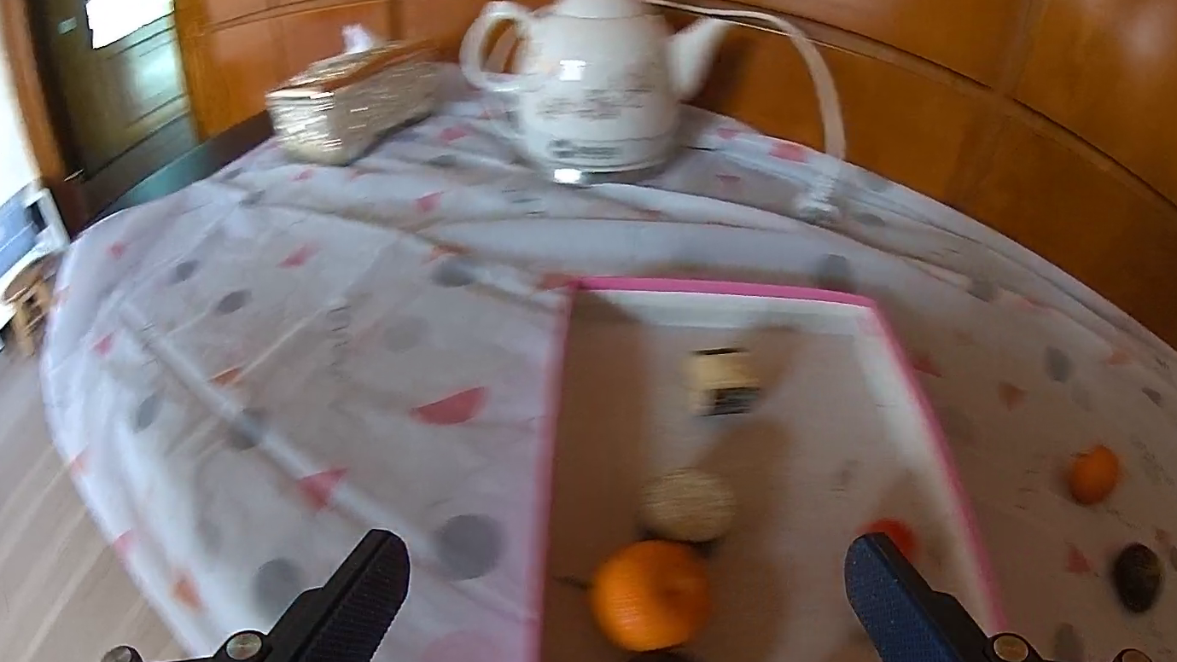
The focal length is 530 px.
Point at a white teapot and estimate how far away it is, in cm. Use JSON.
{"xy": [601, 76], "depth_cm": 36.3}
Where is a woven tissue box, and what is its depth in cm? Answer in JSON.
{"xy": [358, 106], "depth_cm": 43.8}
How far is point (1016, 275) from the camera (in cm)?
38.4
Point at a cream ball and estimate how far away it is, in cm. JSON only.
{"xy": [686, 507], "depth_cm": 19.5}
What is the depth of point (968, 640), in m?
0.06
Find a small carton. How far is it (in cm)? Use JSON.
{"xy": [722, 383], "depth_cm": 24.0}
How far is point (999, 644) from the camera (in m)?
0.06
